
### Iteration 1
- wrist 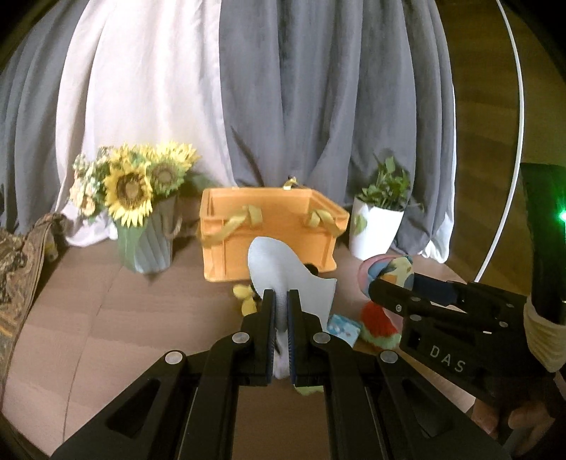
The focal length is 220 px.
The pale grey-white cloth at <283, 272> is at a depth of 13.9 cm.
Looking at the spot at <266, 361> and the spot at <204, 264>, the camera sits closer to the spot at <266, 361>.

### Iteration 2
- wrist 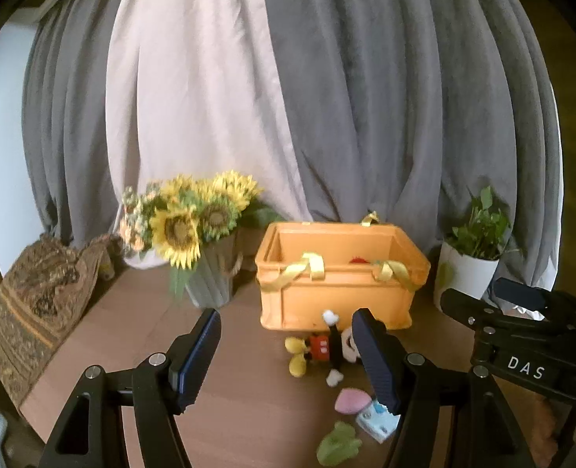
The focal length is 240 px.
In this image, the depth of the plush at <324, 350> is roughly 33.2 cm.

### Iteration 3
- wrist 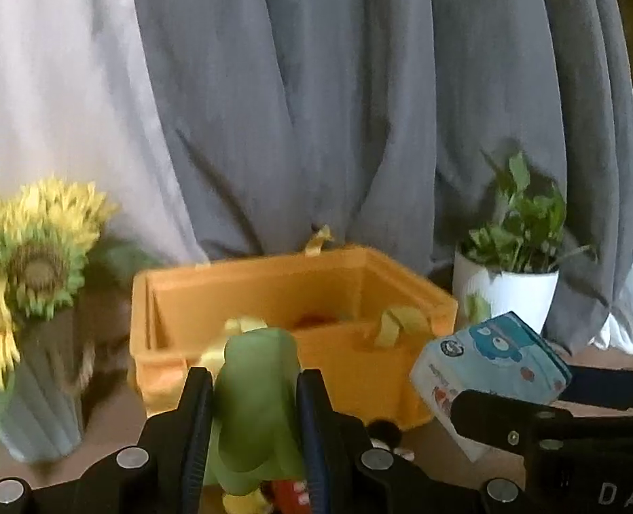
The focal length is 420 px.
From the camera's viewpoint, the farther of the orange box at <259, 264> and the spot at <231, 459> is the orange box at <259, 264>.
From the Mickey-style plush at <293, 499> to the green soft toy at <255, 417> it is 22.3 cm.
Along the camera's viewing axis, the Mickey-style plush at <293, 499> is 28.4 cm out.
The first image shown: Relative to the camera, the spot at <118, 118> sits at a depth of 33.4 cm.
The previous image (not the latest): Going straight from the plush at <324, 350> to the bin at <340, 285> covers 10.4 cm.
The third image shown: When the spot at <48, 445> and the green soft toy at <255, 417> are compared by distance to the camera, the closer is the green soft toy at <255, 417>.
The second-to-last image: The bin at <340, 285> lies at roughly 36.8 cm from the camera.
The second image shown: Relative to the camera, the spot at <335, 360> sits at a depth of 32.8 cm.
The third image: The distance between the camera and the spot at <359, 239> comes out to 53.5 cm.
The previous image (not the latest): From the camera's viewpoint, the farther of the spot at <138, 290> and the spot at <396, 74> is the spot at <138, 290>.
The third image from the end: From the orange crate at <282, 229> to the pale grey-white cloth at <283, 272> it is 26.0 cm.
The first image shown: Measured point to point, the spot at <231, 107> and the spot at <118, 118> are 28.7 cm apart.
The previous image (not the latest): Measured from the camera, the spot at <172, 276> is 36.0 cm away.
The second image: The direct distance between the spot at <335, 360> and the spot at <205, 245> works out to 28.1 cm.
